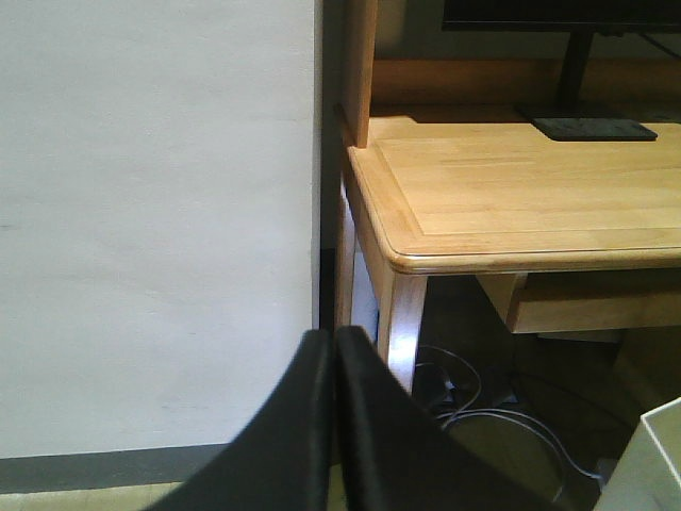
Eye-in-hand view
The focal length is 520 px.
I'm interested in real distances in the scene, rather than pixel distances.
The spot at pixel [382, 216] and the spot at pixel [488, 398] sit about 36.4 in from each other.
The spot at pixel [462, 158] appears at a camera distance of 29.5 in.
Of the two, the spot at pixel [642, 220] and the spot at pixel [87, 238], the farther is the spot at pixel [87, 238].
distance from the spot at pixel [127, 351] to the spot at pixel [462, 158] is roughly 24.9 in
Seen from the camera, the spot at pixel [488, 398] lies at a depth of 52.6 in.
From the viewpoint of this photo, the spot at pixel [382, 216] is 23.5 in away.
